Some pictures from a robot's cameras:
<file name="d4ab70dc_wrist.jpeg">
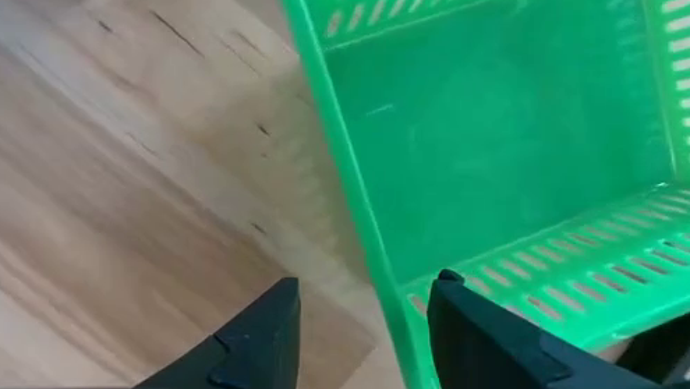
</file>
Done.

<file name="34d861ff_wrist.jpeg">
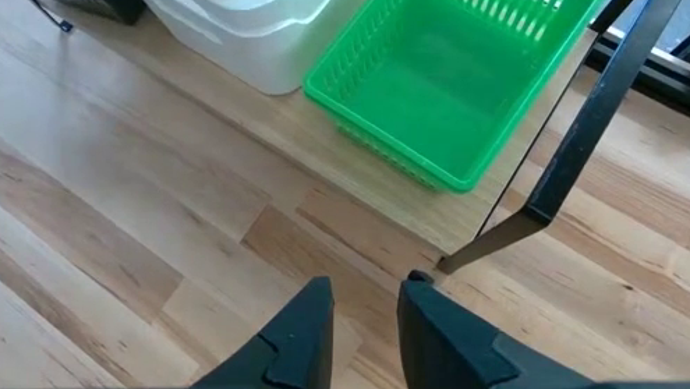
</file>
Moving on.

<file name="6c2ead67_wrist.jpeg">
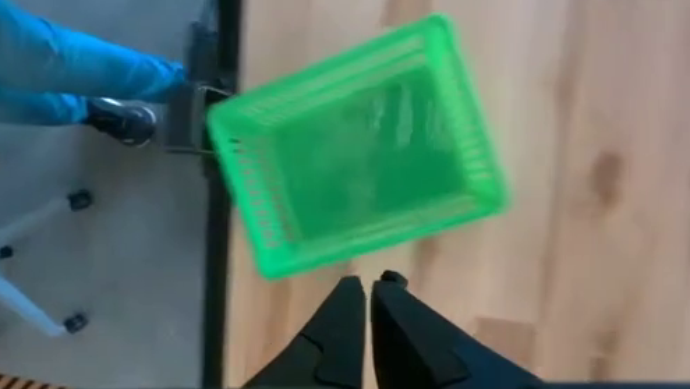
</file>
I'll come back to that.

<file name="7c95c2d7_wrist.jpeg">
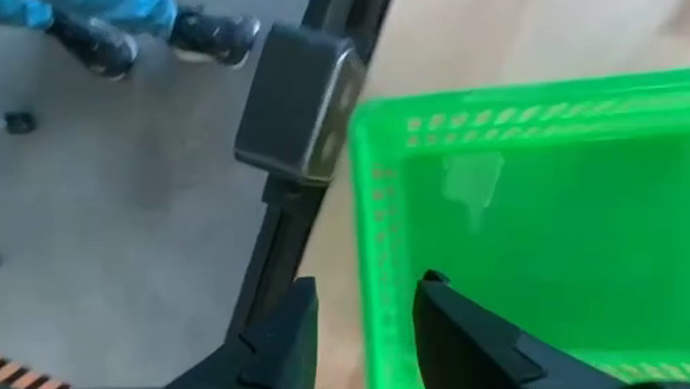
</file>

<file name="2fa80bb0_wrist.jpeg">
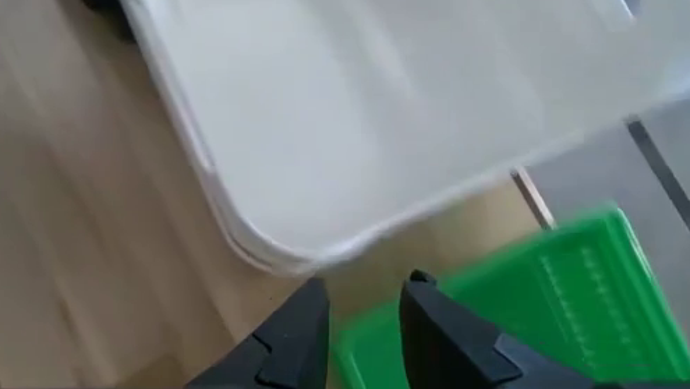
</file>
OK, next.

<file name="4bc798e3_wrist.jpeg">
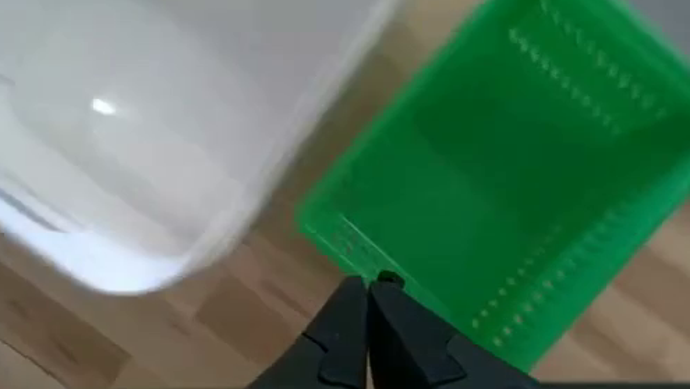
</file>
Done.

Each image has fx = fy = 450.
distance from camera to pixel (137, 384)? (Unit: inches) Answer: 11.3
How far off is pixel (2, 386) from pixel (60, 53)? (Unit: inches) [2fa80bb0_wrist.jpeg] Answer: 7.7
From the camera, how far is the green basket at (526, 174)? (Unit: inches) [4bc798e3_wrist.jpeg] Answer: 10.5
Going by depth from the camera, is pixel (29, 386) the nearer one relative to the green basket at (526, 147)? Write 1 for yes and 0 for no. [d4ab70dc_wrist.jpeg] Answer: 1
